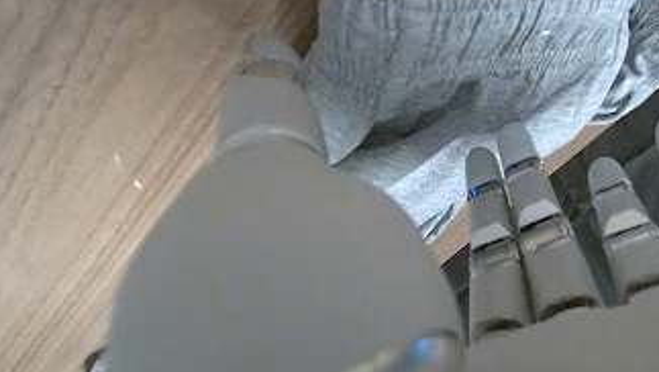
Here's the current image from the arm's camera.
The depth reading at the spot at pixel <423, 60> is 15 centimeters.
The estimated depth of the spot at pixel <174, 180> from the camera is 21 centimeters.
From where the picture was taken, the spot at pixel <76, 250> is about 22 centimeters away.
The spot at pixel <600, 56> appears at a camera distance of 17 centimeters.
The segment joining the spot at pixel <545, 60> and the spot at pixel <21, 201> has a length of 19 centimeters.
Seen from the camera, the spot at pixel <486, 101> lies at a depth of 18 centimeters.
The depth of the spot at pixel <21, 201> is 18 centimeters.
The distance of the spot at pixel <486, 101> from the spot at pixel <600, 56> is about 5 centimeters.
